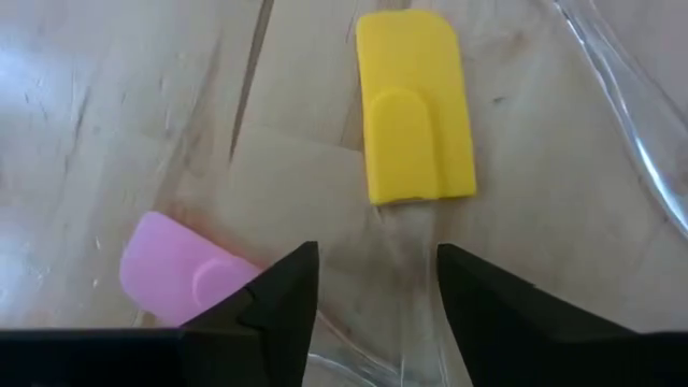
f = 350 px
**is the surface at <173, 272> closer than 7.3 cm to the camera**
no

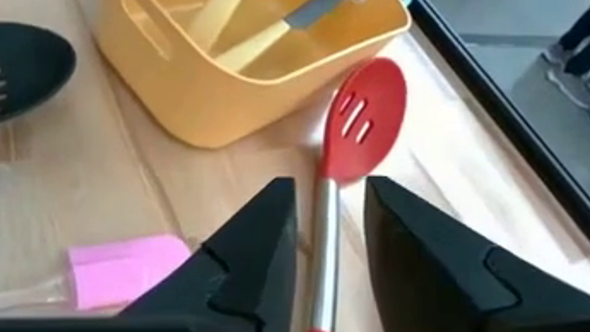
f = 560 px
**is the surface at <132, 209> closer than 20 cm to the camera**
no

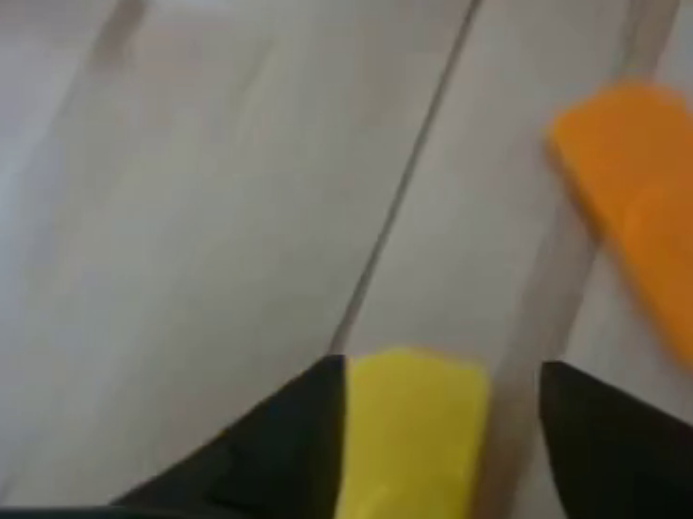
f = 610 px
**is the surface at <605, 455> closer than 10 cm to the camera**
yes

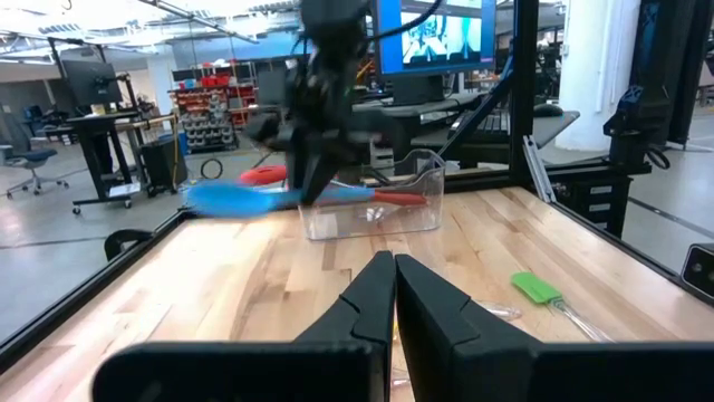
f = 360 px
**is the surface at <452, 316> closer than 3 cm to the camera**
no

